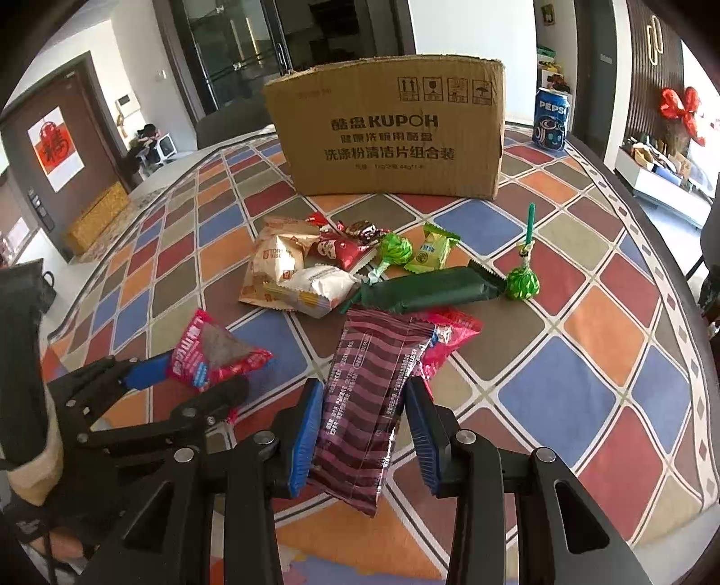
[request] Where along the depth axis is the cardboard box at (387, 131), counting from the camera? Tell me briefly.
[reply] The cardboard box at (387, 131) sits 22.1 centimetres from the camera.
[request] Estimate the distance that separates the Pepsi can at (551, 119) and point (169, 133). Use a full sentence.
[reply] The 3D distance between the Pepsi can at (551, 119) and point (169, 133) comes to 235.1 centimetres.
[request] Point (169, 133) vs the Pepsi can at (551, 119), which is nearer the lens? Use a full sentence.
[reply] Comparing point (169, 133) and the Pepsi can at (551, 119), the smaller distance from the camera belongs to the Pepsi can at (551, 119).
[request] what's the real distance the dark striped purple packet at (374, 396) to the cardboard box at (387, 131)
Use a full sentence.
[reply] The 3D distance between the dark striped purple packet at (374, 396) and the cardboard box at (387, 131) comes to 23.1 centimetres.
